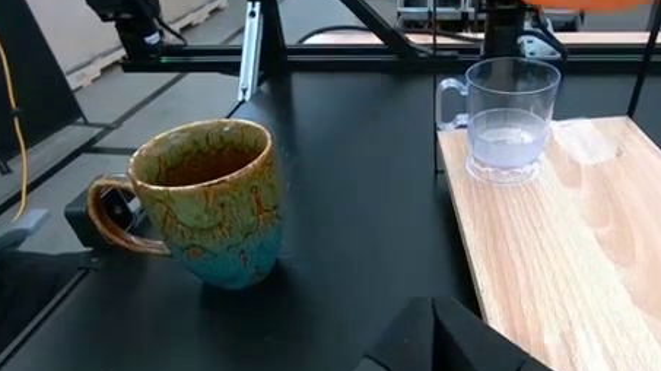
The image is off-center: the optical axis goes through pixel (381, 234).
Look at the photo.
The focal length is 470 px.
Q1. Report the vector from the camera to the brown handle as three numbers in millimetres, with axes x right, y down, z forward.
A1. (-194, 10, 379)

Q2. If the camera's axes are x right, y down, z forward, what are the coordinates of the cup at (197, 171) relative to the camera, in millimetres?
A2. (-153, -51, 385)

